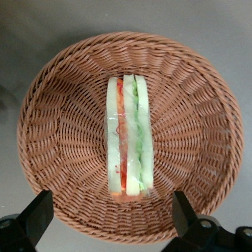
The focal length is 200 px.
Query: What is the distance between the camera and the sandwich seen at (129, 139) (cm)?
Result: about 21.6 cm
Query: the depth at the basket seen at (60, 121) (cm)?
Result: about 30.6 cm
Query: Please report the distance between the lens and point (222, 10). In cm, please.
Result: about 26.3 cm
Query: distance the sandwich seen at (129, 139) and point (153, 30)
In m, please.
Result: about 0.158 m
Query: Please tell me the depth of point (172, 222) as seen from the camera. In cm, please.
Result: about 29.8 cm
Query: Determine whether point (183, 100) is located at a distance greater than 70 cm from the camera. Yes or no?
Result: no
